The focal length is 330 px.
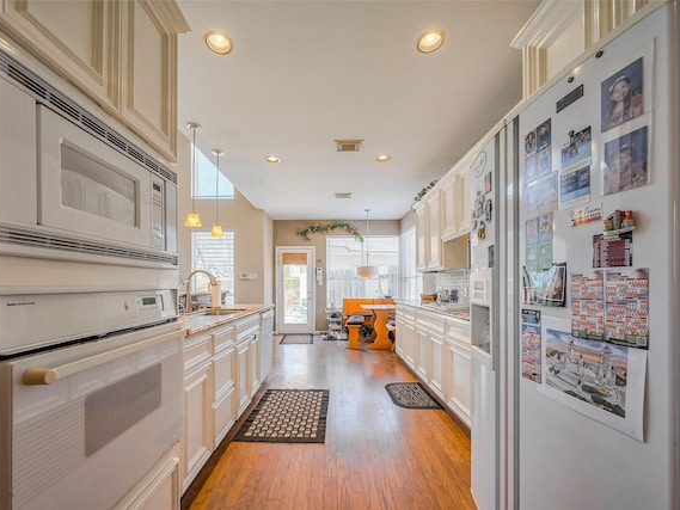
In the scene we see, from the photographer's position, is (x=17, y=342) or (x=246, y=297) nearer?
(x=17, y=342)

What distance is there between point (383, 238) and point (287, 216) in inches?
88.5

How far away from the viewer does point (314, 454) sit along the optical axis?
7.29ft

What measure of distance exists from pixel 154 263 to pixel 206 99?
5.98ft

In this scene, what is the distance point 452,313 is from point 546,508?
1.82 meters

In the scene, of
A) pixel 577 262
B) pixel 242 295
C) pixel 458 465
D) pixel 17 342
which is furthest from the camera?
pixel 242 295

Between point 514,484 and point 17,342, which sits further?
point 514,484

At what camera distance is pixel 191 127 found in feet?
9.35

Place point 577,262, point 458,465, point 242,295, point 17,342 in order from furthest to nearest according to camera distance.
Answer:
point 242,295
point 458,465
point 577,262
point 17,342

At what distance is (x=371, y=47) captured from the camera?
1.95 metres

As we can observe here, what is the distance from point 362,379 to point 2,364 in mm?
3686

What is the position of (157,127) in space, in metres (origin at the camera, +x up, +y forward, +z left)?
(0.48, 1.20, 0.69)

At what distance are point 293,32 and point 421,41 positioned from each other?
2.39 ft

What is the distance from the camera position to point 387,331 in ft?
19.1

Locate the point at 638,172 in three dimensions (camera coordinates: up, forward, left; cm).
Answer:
(20, 81, -71)

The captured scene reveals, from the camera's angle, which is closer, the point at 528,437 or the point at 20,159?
the point at 20,159

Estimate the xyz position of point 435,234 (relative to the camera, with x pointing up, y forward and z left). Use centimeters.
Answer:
(24, 390, -111)

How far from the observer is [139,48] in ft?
3.62

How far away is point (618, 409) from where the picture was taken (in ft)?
2.81

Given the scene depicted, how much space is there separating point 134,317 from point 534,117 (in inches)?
58.2

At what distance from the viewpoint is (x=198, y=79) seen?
7.18 feet

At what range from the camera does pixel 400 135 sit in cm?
315

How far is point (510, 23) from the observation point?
1788mm
